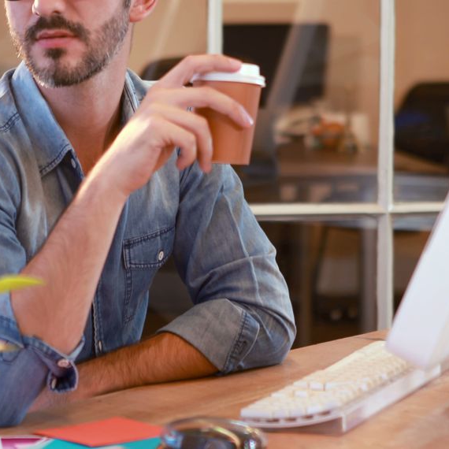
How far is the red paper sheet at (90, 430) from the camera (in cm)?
192.8
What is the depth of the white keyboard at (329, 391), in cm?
199.6
